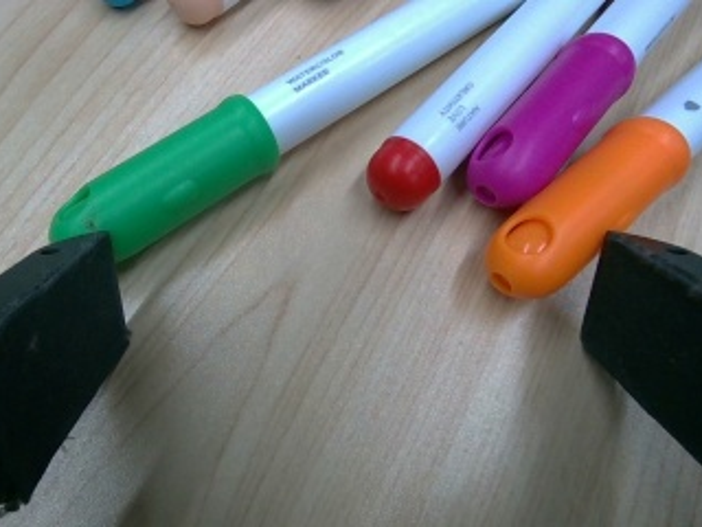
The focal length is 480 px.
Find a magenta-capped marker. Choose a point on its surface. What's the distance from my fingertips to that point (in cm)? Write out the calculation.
Where the fingertips would meet: pixel (360, 272), depth ≈ 11.2 cm
Magenta-capped marker: pixel (531, 139), depth ≈ 9.5 cm
Ahead = object depth - fingertip depth = 9.5 - 11.2 = -1.7 cm
Right of the fingertips ≈ 3.3 cm
Down from the fingertips ≈ -2.7 cm
Distance = √(ahead² + right² + down²) = √((-1.7)² + 3.3² + (-2.7)²) = 4.6 cm
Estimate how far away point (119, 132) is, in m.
0.11
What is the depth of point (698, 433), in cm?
6.6
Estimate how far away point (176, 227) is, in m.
0.10
